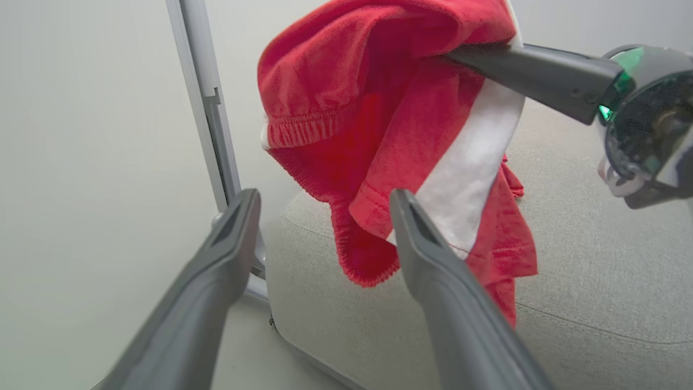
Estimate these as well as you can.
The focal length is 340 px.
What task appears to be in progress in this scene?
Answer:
A robot appears to be handling a piece of fabric, holding it up with a gripper.
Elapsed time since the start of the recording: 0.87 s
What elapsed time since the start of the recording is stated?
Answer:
The stated elapsed time is 0.87 s.
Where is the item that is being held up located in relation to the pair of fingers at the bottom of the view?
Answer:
Above and between the two fingers
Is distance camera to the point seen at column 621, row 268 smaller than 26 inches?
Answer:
yes
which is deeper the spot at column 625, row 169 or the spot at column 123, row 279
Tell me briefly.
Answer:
The spot at column 123, row 279 is farther.
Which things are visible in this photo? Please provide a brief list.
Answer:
Red and white fabric item, robot grippers, grey surface, pale wall, metal frame
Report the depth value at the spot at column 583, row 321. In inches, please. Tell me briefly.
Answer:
About 12.4 inches.
